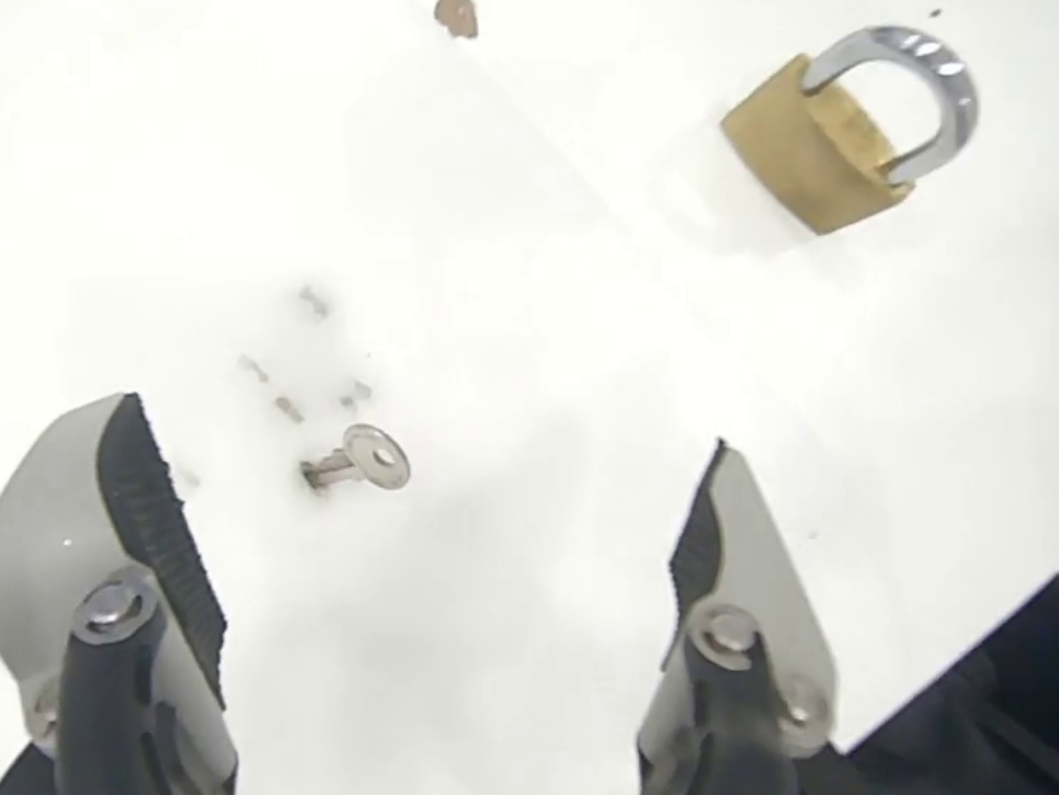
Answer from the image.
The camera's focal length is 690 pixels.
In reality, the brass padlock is 4.1 cm wide.
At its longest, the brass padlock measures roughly 5.7 cm.
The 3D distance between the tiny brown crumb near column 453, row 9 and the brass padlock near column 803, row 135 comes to 9.9 cm.
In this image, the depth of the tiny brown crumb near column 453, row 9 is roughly 18.4 cm.
